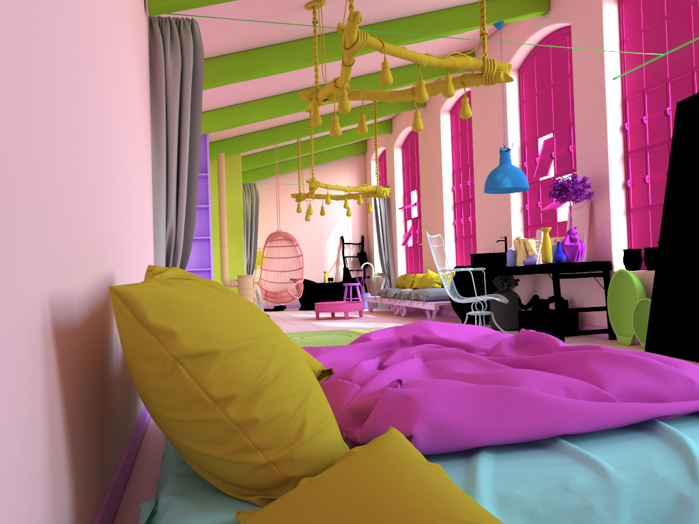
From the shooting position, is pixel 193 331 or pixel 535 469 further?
pixel 535 469

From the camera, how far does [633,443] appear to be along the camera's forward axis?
183 cm

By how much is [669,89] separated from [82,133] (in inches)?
224

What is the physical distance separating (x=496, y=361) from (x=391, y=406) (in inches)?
34.3

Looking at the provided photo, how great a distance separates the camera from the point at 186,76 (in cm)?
451

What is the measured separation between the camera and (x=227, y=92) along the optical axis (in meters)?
7.65

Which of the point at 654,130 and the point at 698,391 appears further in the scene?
the point at 654,130

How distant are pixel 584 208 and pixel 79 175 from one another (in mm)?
5971

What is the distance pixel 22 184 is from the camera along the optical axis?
1088mm

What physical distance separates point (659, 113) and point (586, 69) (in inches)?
42.5

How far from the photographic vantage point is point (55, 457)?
1.26m

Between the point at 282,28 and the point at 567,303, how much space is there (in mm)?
4254

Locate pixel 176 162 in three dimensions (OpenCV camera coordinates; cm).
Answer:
(-128, -78, 447)

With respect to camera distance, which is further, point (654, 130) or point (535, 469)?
point (654, 130)

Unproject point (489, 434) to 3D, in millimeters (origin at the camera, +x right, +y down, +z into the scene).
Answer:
(402, 475, 1733)

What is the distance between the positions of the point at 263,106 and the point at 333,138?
4.51 meters

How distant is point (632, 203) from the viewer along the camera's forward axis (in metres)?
6.29

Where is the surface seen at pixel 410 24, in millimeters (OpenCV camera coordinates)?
(687, -2744, 6802)

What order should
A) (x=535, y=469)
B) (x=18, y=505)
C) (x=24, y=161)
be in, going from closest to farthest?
(x=18, y=505)
(x=24, y=161)
(x=535, y=469)

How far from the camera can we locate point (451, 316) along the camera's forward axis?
33.8 feet

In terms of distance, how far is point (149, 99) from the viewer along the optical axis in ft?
14.5

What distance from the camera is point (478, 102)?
9144 millimetres

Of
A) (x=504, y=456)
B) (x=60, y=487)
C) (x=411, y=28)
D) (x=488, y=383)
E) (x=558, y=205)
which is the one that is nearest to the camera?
(x=60, y=487)
